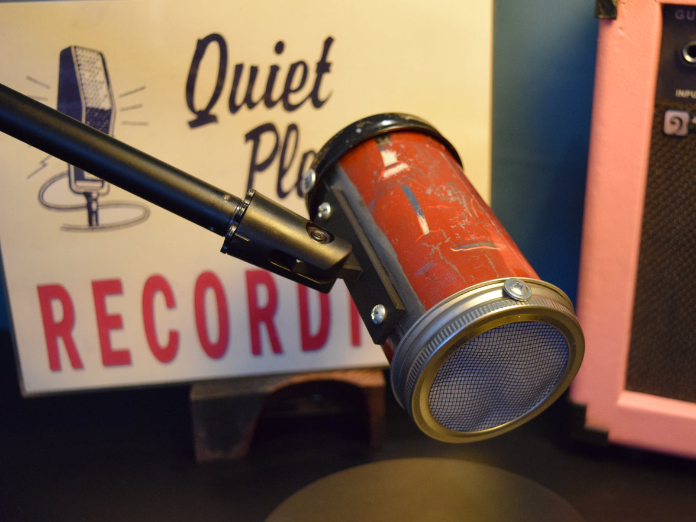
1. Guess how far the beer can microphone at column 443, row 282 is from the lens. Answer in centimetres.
In this image, the depth of the beer can microphone at column 443, row 282 is roughly 36.6 cm.
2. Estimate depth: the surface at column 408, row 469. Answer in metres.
From the lens, the surface at column 408, row 469 is about 0.479 m away.
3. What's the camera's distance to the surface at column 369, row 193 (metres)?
Relative to the camera, the surface at column 369, row 193 sits at a depth of 0.406 m.
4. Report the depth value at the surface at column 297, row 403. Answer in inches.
The z-distance from the camera to the surface at column 297, row 403 is 21.3 in.
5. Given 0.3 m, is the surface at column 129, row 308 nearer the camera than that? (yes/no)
no
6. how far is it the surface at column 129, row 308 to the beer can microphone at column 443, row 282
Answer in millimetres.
The distance of the surface at column 129, row 308 from the beer can microphone at column 443, row 282 is about 222 mm.
